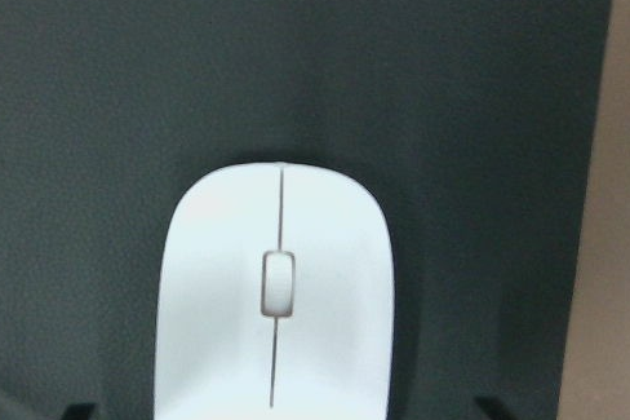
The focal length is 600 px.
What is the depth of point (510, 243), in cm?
16.2
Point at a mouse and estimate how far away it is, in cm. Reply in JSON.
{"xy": [274, 340], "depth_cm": 14.7}
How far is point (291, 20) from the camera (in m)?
0.151
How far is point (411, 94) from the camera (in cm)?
15.5
